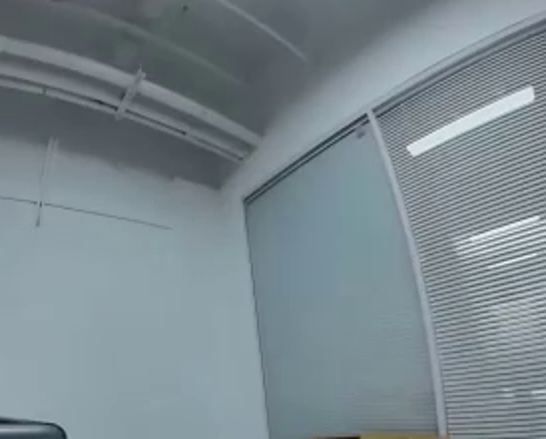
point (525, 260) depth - 1.024 metres
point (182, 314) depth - 1.869 metres
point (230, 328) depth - 2.043 metres
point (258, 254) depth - 2.167 metres
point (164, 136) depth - 2.633 metres
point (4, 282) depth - 1.273 metres
